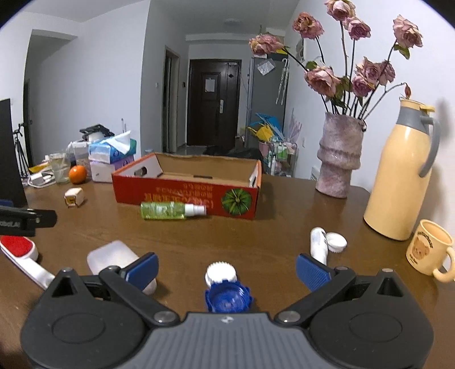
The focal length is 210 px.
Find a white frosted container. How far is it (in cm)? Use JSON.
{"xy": [113, 259], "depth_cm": 23.2}
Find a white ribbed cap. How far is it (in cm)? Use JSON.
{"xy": [221, 275], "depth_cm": 26.2}
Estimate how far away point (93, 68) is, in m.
2.177
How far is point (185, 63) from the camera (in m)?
3.916
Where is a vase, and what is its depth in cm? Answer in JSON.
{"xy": [339, 159], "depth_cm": 51.5}
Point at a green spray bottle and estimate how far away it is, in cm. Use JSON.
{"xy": [170, 210], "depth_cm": 39.8}
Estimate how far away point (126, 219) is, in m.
0.399
